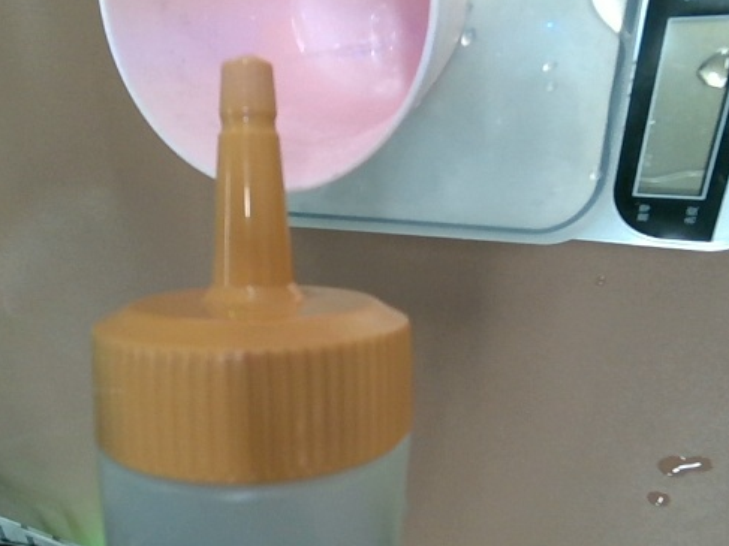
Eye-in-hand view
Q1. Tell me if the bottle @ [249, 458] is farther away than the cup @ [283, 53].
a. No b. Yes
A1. a

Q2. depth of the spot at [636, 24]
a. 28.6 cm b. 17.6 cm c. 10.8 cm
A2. b

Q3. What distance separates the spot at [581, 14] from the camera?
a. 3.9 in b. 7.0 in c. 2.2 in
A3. b

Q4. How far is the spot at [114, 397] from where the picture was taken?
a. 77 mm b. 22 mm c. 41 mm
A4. a

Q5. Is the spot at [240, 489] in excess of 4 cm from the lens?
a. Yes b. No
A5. a

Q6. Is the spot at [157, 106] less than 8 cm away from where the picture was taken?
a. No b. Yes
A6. a

